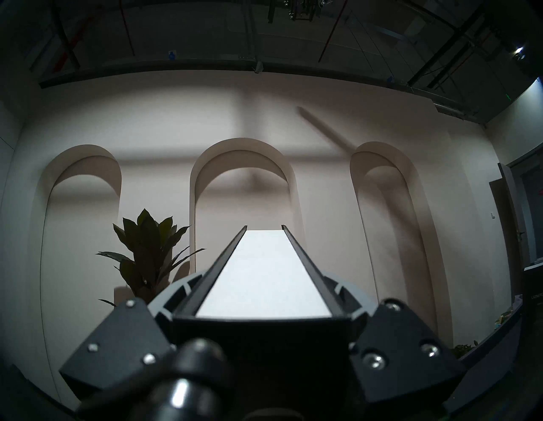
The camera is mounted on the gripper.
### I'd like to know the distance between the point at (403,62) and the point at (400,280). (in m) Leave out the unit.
4.40

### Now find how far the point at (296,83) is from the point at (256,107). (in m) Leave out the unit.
0.55

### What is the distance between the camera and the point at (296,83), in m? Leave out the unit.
1.94

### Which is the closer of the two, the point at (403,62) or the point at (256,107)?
point at (256,107)

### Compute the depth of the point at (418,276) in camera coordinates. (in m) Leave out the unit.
1.72

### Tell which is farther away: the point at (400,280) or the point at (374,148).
point at (374,148)

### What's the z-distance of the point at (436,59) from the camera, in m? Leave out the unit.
1.57

